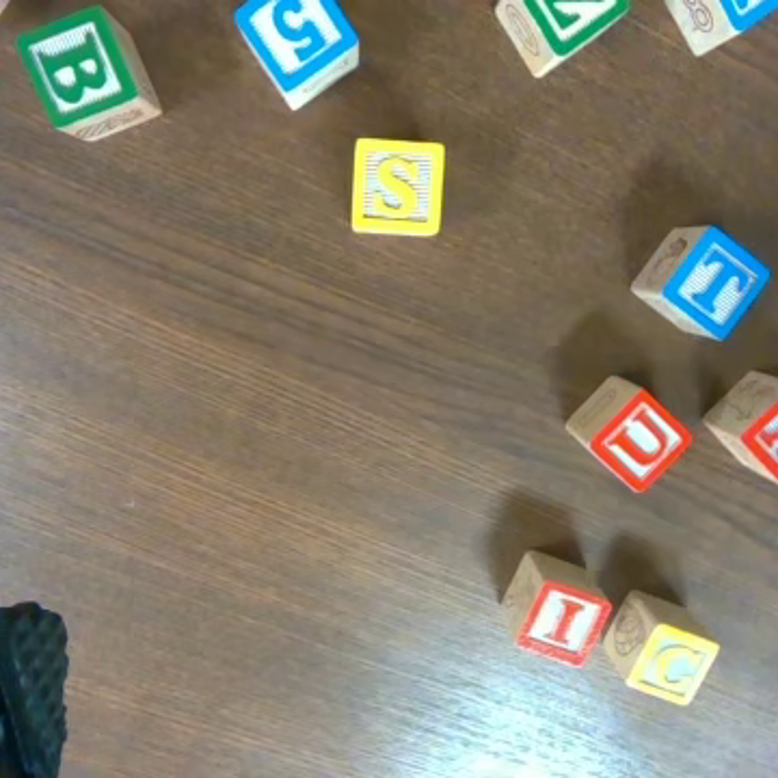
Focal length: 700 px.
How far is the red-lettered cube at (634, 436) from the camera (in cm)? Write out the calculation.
True span: about 3.9 cm
Edge pixels: (594, 396), (667, 469)
Span in the image = sqrt((667 - 594)^2 + (469 - 396)^2) = 103 px
Depth = focal length * true span / span in the image = 700 * 3.9 / 103 = 26.5 cm
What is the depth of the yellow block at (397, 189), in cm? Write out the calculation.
True span: about 3.1 cm
Edge pixels: (395, 235), (401, 142)
Span in the image = sqrt((401 - 395)^2 + (235 - 142)^2) = 93 px
Depth = focal length * true span / span in the image = 700 * 3.1 / 93 = 23.3 cm
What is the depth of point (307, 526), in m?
0.29
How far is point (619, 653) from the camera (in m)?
0.29
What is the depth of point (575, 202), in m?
0.27
